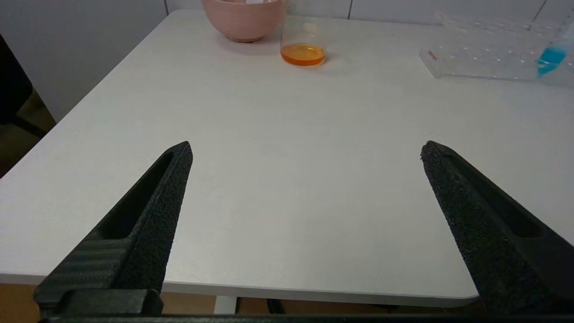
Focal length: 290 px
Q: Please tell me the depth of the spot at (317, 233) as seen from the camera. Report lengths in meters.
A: 0.244
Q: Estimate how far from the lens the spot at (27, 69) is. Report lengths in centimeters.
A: 76.2
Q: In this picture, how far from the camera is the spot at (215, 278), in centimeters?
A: 21.2
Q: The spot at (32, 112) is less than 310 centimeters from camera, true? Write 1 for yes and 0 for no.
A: 1
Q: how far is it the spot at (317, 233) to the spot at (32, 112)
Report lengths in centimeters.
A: 162.0
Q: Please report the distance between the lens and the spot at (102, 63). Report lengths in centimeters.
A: 74.4
